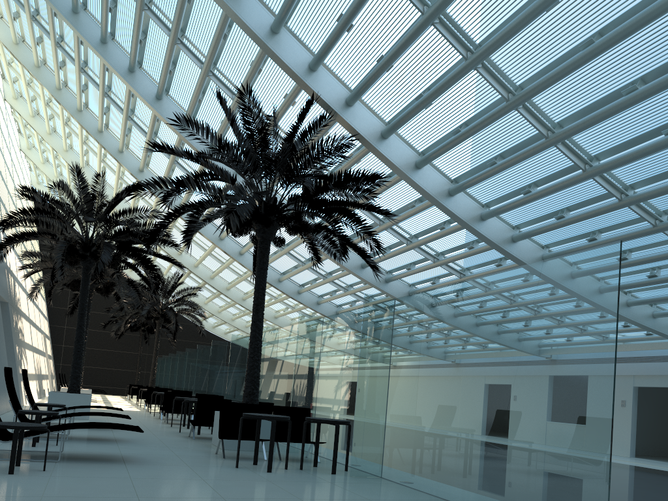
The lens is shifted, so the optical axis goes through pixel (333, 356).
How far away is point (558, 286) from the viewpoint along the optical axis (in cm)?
546

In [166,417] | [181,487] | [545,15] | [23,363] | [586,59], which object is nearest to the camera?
[181,487]

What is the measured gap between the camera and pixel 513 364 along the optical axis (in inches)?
233

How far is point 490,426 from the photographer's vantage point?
20.2 ft

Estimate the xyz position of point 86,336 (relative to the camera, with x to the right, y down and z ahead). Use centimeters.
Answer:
(-892, -70, 2049)

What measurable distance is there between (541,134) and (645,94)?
1.87 metres

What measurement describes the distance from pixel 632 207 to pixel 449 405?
20.6ft

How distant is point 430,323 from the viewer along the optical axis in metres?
7.49

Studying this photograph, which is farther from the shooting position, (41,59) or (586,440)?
(41,59)

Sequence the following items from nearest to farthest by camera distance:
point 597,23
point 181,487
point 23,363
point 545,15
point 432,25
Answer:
point 181,487
point 432,25
point 23,363
point 597,23
point 545,15

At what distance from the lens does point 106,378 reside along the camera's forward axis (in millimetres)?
38177

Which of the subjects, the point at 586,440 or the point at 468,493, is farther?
the point at 468,493

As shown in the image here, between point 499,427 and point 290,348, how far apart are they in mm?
7296

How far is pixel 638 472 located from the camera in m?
13.3

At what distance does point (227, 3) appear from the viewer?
1052cm

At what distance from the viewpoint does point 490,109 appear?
10.1 m

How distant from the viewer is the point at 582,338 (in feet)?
16.8

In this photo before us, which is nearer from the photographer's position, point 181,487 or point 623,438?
point 181,487

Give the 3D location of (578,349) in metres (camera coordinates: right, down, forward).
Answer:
(2.22, -0.06, 5.16)

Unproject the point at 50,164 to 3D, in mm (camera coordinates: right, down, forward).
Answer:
(-15654, -10583, 31410)

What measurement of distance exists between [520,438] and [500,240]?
811 centimetres

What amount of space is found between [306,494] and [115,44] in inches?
579

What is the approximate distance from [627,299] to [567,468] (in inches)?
430
